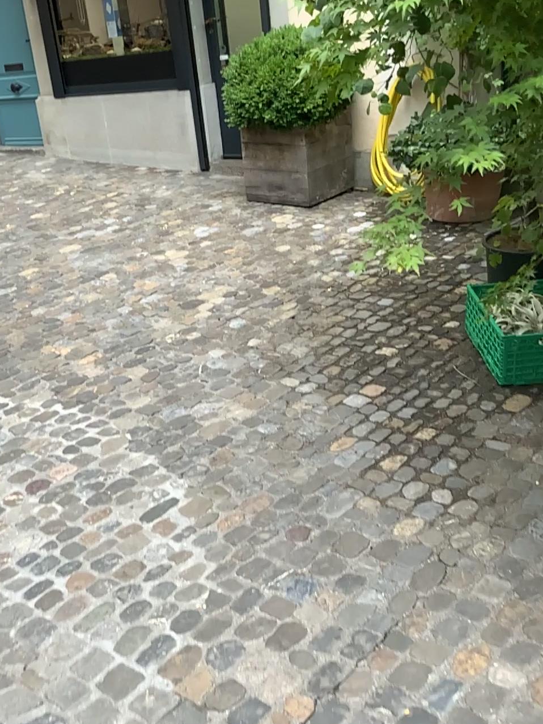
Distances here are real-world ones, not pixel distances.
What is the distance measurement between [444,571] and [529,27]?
4.83 ft

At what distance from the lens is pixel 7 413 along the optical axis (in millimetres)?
3691

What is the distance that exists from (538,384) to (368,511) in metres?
1.06

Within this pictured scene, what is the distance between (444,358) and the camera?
12.7 ft

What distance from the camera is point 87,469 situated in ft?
10.6

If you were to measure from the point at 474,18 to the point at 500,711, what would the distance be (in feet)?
5.64

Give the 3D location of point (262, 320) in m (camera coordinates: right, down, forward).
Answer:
(-0.05, -0.20, 4.45)

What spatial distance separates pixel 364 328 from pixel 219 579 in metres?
1.93

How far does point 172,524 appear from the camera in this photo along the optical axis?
285cm

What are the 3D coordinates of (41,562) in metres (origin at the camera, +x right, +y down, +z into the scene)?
(-0.70, 0.61, 2.71)

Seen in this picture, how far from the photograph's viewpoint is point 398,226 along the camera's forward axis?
2.16 meters

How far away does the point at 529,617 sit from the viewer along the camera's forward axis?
7.67 ft

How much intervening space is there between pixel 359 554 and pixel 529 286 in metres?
1.75

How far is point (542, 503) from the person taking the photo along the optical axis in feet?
9.22

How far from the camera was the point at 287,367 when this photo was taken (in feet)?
12.8

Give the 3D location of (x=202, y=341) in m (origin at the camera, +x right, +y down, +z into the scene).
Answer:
(-0.33, -0.10, 4.26)

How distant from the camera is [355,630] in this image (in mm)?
2336
